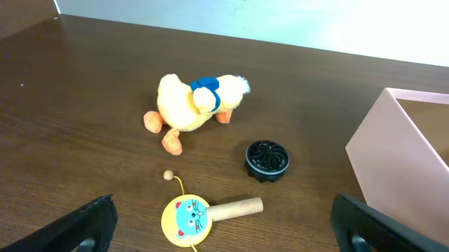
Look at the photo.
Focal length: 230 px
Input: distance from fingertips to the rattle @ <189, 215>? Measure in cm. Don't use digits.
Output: Fourteen centimetres.
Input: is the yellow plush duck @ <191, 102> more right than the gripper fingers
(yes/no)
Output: No.
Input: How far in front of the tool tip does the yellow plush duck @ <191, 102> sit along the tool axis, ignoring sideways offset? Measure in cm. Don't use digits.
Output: Nineteen centimetres.
